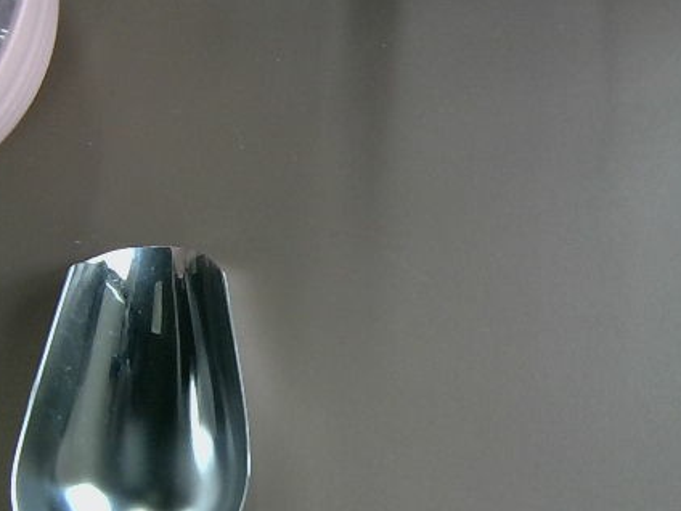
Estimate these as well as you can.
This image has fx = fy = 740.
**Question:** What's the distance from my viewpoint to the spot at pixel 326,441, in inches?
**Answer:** The depth of the spot at pixel 326,441 is 13.4 inches.

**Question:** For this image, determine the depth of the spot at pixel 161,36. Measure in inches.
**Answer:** The camera is separated from the spot at pixel 161,36 by 14.0 inches.

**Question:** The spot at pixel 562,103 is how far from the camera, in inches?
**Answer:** The spot at pixel 562,103 sits 13.7 inches from the camera.

